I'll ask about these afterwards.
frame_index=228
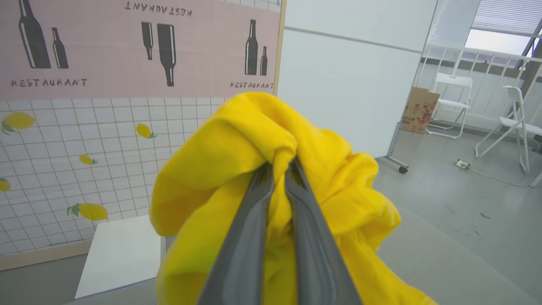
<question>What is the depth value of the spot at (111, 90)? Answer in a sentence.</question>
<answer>The depth is 1.9 feet.</answer>
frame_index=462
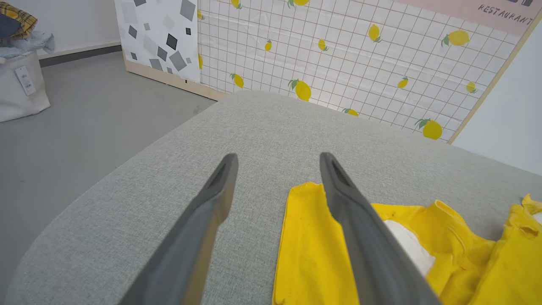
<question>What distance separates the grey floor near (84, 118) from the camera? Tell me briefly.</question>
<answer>About 2.8 feet from the camera.</answer>
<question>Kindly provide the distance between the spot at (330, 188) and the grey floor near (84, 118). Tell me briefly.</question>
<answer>Roughly 3.7 feet in a straight line.</answer>
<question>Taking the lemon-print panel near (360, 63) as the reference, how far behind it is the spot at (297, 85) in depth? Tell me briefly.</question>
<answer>Approximately 0.4 feet.</answer>
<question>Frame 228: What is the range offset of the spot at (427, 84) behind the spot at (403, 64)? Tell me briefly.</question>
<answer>4.8 feet more distance.</answer>
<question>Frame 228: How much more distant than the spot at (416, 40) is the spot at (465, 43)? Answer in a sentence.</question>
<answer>I'd say 3.7 feet.</answer>
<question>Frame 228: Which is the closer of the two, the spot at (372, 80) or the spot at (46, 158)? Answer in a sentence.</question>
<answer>The spot at (46, 158) is closest.</answer>
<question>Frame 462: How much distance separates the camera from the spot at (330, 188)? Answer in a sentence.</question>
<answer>It's about 0.3 feet away.</answer>
